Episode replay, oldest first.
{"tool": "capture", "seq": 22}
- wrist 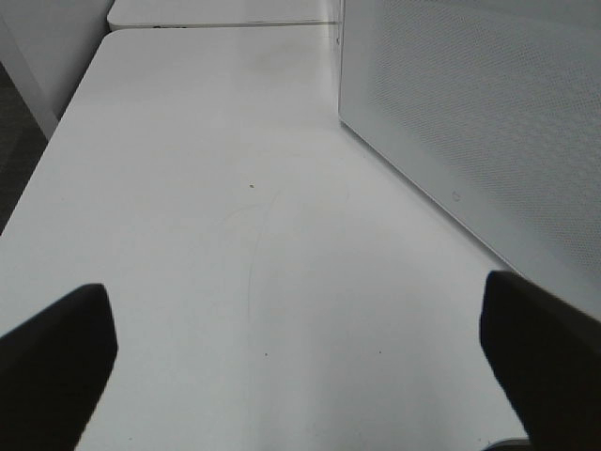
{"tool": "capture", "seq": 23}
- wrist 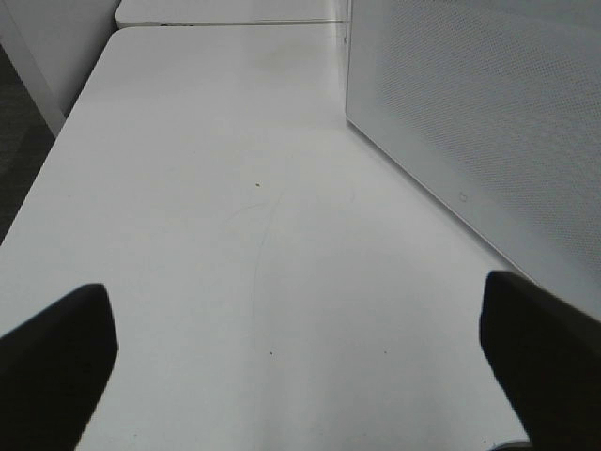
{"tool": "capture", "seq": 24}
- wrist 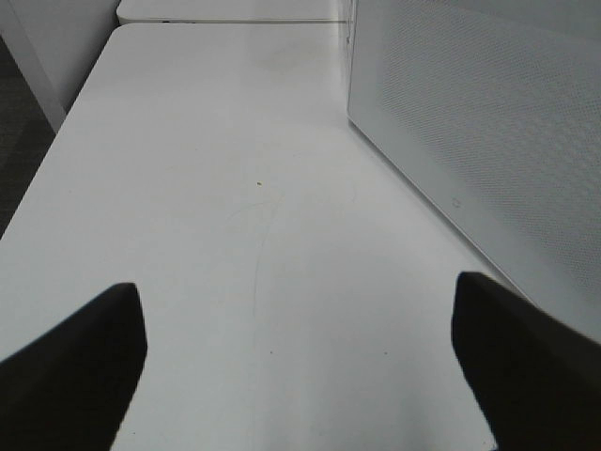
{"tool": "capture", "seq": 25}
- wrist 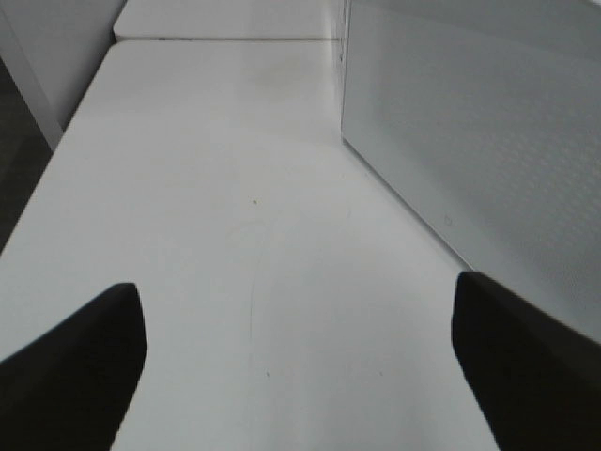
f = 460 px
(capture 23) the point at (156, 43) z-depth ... 69 cm
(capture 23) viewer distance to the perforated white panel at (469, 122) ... 38 cm
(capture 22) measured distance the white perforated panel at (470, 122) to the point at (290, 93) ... 28 cm
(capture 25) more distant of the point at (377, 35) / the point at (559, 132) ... The point at (377, 35)
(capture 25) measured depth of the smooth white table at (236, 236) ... 47 cm
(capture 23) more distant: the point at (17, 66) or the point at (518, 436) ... The point at (17, 66)
